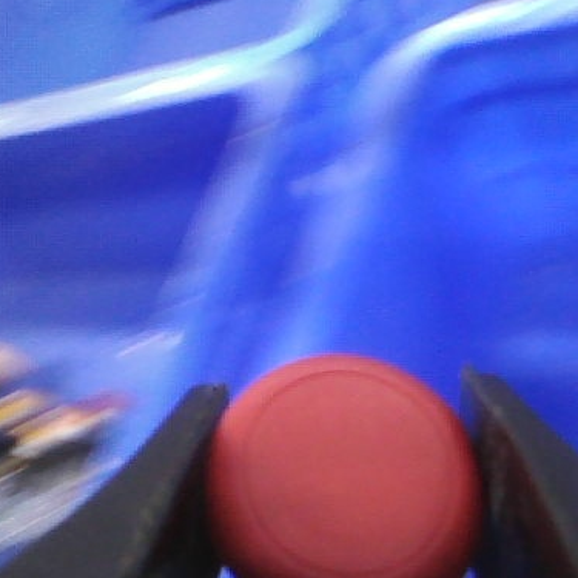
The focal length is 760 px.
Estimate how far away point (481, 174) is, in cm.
34.7
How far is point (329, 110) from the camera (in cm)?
37.0
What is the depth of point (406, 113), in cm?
30.2
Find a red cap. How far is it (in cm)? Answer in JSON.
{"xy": [346, 500], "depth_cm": 9.7}
